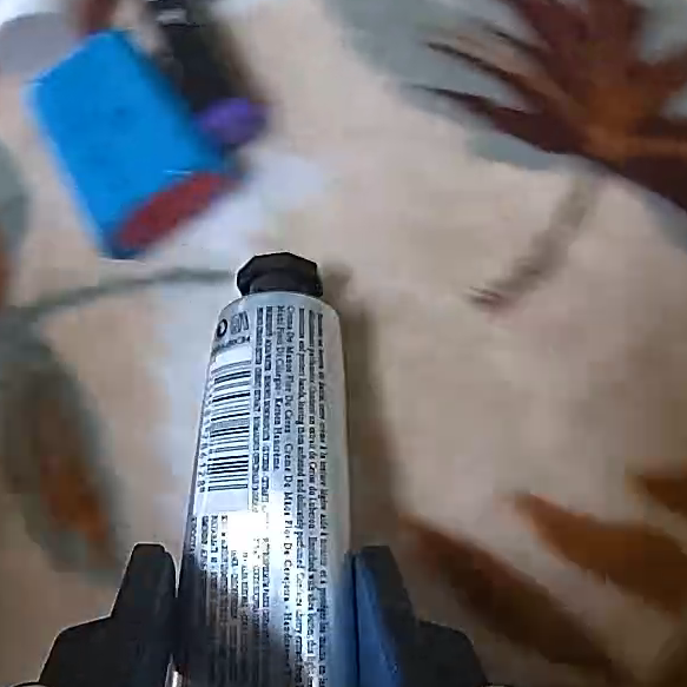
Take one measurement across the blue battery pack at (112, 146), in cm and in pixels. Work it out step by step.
Physical span ≈ 3.3 cm
Endpoints: (68, 178), (181, 98)
Span in pixels = √((181 - 68)² + (178 - 98)²) = 138 px
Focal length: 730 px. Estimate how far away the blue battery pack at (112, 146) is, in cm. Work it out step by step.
Distance = focal length × physical span / span in pixels = 730 × 3.3 / 138 = 17.5 cm
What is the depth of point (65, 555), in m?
0.150
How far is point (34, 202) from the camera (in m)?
0.187
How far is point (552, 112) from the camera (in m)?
0.151
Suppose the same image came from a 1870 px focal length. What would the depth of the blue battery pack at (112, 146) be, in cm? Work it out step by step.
Distance = focal length × physical span / span in pixels = 1870 × 3.3 / 138 = 44.7 cm
